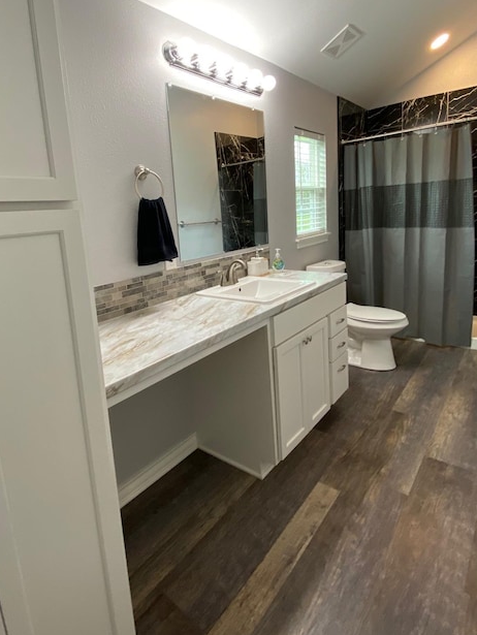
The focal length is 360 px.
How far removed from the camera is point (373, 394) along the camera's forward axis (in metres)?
2.57

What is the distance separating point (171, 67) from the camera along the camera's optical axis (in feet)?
5.22

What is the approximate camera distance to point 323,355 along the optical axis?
2.13m

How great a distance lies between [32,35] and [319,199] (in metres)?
2.70

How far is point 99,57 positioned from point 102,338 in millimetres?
1136

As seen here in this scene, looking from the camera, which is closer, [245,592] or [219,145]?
[245,592]

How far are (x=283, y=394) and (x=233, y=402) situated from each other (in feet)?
0.84

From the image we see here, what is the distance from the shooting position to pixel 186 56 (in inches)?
63.1

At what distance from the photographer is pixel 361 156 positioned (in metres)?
3.16

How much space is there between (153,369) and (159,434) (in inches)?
35.1

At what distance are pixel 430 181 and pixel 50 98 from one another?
3.10m

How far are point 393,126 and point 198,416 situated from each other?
125 inches

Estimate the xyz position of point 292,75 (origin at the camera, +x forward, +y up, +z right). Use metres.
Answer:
(2.42, 1.73, 0.39)

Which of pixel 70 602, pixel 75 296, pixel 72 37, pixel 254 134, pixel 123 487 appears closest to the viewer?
pixel 75 296

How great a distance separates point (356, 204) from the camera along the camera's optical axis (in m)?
3.33

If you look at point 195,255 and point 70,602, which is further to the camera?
point 195,255

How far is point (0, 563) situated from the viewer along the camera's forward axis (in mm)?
772

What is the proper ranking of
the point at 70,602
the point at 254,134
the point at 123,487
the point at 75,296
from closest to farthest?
1. the point at 75,296
2. the point at 70,602
3. the point at 123,487
4. the point at 254,134

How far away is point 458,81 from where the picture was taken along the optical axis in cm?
305

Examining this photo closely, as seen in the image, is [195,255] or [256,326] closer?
[256,326]

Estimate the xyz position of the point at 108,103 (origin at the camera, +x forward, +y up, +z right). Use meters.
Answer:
(1.37, 0.90, -0.55)

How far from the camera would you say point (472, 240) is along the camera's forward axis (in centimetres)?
294

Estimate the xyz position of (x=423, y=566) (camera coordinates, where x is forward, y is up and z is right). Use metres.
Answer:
(1.49, -0.86, 0.64)
